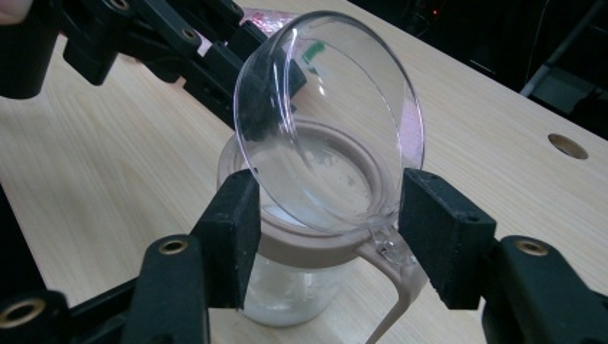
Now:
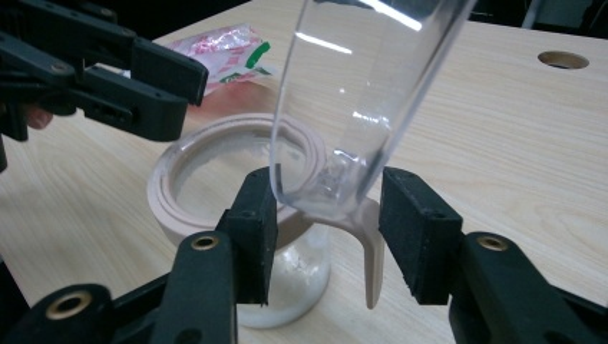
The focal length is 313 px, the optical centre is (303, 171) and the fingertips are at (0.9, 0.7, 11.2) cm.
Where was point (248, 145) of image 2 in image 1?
[315, 149]
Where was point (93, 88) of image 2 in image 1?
[210, 65]
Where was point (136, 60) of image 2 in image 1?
[236, 42]
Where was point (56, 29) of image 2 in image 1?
out of view
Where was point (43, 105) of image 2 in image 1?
[155, 66]
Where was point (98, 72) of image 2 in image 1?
[222, 51]
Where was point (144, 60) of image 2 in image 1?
[243, 44]
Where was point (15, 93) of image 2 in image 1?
[140, 48]
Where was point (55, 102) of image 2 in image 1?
[168, 67]
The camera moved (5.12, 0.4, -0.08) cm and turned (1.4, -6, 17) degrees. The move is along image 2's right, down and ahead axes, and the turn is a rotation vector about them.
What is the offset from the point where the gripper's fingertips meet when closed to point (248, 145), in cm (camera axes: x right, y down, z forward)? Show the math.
In image 1: (315, 149)
Lens distortion: small
Corrected for the turn = (315, 149) rotated by (-1.4, 6, -17) degrees = (342, 149)
Parallax in x = 342 - 248 = 94 px
Pixels from centre = 342 - 303 = 39 px
Depth = (focal length * move right - pixels from centre * move ahead) / parallax = (313 * 5.12 - 39 * (-0.08)) / 94 = (1602.56 - (-3.12)) / 94 = 1605.68 / 94 = 17.1 cm
Right of the camera = (x - centre x) * depth / focal length = (248 - 303) * 17.1 / 313 = -3.0 cm
Down from the camera = (y - centre y) * depth / focal length = (145 - 171) * 17.1 / 313 = -1.4 cm
From the fingertips = (right, down, depth) - fingertips = (-3.0, -1.4, 17.1) - (0.9, 0.7, 11.2) = (-3.9, -2.1, 5.9) cm
Is that point where the fingertips would close? no
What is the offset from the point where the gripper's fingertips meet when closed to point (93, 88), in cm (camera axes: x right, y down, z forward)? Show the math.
In image 1: (210, 65)
Lens distortion: small
Corrected for the turn = (210, 65) rotated by (-1.4, 6, -17) degrees = (220, 102)
Parallax in x = 220 - 93 = 127 px
Pixels from centre = 220 - 303 = -83 px
Depth = (focal length * move right - pixels from centre * move ahead) / parallax = (313 * 5.12 - (-83) * (-0.08)) / 127 = (1602.56 - 6.64) / 127 = 1595.92 / 127 = 12.6 cm
Right of the camera = (x - centre x) * depth / focal length = (93 - 303) * 12.6 / 313 = -8.5 cm
Down from the camera = (y - centre y) * depth / focal length = (88 - 171) * 12.6 / 313 = -3.3 cm
From the fingertips = (right, down, depth) - fingertips = (-8.5, -3.3, 12.6) - (0.9, 0.7, 11.2) = (-9.4, -4.0, 1.4) cm
Is that point where the fingertips would close? no
